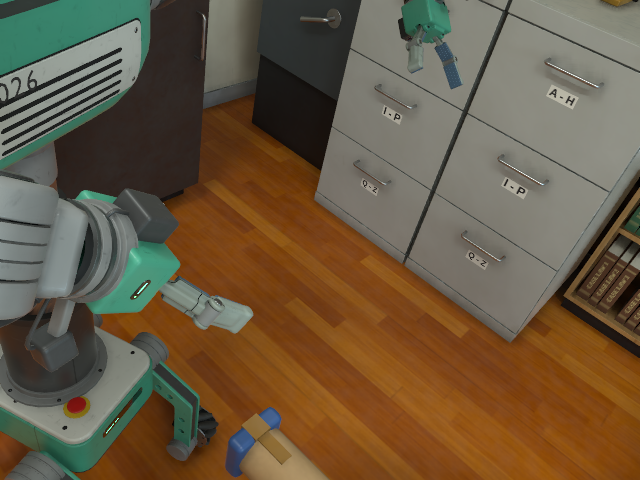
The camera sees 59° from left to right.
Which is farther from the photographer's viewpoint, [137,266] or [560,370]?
[560,370]

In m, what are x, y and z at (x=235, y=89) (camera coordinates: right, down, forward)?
(-0.420, -0.748, 2.800)

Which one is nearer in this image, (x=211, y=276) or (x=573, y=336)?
(x=211, y=276)

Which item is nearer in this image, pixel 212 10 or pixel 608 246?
pixel 608 246

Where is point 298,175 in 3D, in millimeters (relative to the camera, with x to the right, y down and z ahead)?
(-94, -281, 2456)

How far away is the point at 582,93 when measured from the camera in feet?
4.830

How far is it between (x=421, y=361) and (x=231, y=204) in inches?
37.44

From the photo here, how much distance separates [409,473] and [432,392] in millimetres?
287

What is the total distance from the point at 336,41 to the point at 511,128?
82.1 cm

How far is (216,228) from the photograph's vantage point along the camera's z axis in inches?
82.73

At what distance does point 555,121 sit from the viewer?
5.079ft

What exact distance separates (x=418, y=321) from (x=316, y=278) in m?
0.386

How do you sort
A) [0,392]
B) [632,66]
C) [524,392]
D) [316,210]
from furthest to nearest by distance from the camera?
[316,210], [524,392], [632,66], [0,392]

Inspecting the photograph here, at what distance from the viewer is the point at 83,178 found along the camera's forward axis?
5.616 feet

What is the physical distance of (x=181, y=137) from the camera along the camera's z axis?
75.71 inches

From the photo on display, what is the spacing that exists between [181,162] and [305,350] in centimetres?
79.8

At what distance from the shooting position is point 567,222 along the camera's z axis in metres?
1.640

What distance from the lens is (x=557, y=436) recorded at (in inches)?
67.15

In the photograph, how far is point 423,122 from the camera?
1.836m

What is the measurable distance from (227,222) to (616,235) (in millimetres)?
1476

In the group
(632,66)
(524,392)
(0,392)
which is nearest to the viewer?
(0,392)

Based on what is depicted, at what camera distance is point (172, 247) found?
6.510 feet

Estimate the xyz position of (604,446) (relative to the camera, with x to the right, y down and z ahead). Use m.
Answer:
(0.865, 0.628, 1.711)
